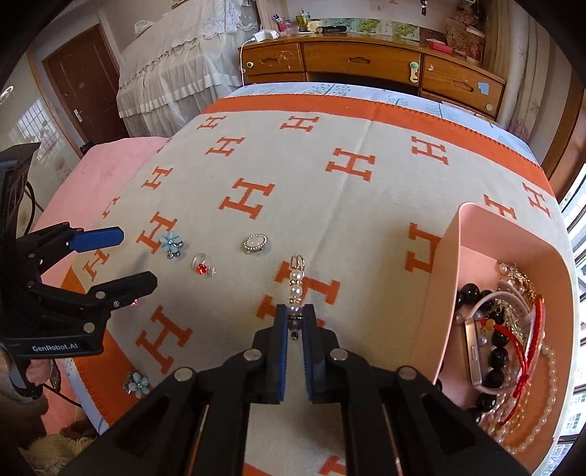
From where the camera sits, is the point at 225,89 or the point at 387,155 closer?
the point at 387,155

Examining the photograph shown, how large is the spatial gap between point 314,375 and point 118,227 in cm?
21.4

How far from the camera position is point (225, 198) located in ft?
0.70

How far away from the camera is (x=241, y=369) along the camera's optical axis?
0.226ft

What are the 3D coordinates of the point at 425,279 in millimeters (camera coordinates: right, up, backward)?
(94, -19, -139)

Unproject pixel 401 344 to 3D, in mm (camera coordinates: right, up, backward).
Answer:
(68, -58, -121)

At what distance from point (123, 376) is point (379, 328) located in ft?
0.70

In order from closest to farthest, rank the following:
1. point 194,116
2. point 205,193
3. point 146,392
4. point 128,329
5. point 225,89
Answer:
point 146,392 → point 128,329 → point 205,193 → point 225,89 → point 194,116

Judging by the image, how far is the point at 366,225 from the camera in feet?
0.56

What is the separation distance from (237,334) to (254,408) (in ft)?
0.17

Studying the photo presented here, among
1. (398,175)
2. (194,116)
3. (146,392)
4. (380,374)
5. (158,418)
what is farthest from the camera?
(194,116)

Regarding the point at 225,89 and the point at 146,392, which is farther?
the point at 225,89

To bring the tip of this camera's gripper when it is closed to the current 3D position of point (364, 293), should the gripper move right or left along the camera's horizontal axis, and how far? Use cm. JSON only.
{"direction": "right", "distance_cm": 4.6}

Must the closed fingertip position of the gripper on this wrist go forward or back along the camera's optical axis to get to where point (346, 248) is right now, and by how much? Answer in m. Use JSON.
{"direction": "forward", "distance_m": 0.033}

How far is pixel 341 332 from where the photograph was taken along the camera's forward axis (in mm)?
133

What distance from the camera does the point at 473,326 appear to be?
0.09 m

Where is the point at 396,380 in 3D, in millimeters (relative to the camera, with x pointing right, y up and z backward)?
(35, -44, -62)

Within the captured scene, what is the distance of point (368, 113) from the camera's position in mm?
267

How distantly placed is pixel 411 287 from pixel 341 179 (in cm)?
11.8

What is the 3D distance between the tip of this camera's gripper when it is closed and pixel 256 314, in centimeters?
3.3

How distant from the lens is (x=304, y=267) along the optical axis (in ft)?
0.53

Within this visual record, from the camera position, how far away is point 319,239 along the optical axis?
0.17 m

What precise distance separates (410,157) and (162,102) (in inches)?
62.68

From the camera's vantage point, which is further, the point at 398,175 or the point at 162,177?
the point at 162,177

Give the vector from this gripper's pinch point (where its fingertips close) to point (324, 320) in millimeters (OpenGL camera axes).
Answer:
(19, -7, -9)

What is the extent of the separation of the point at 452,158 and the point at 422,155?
0.04 meters

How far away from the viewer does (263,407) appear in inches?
4.50
